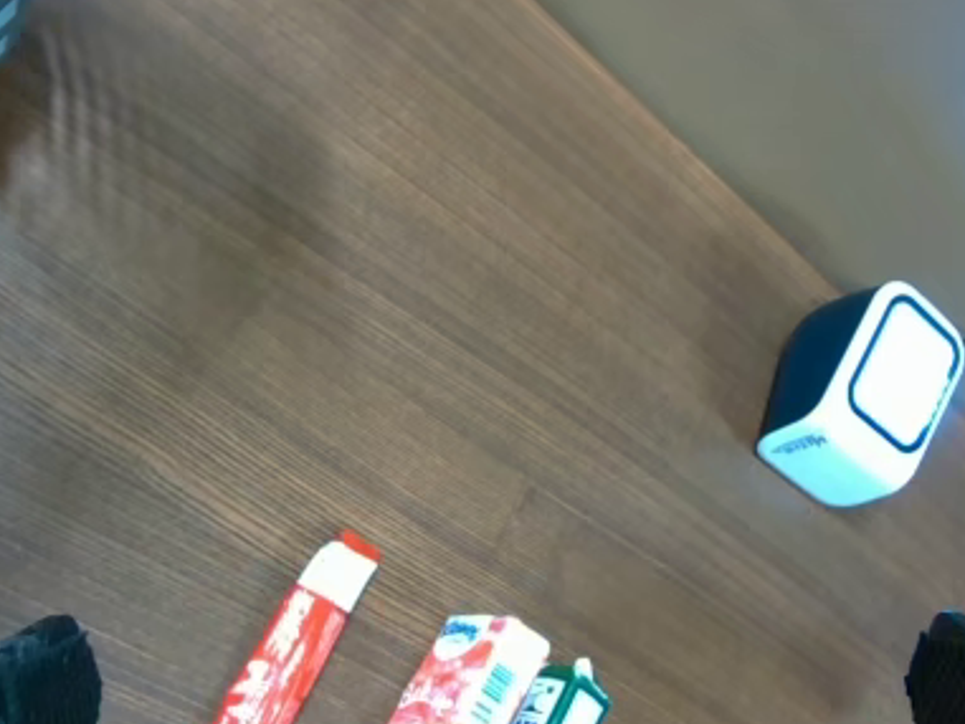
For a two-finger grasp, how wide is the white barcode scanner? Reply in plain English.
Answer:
Width-wise, the white barcode scanner comes in at 10.1 cm.
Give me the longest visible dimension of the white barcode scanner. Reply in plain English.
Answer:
The object referred to as the white barcode scanner is roughly 14.4 cm long.
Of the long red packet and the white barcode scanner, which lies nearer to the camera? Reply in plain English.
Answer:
Looking at the long red packet and the white barcode scanner, the camera sits closer to the long red packet.
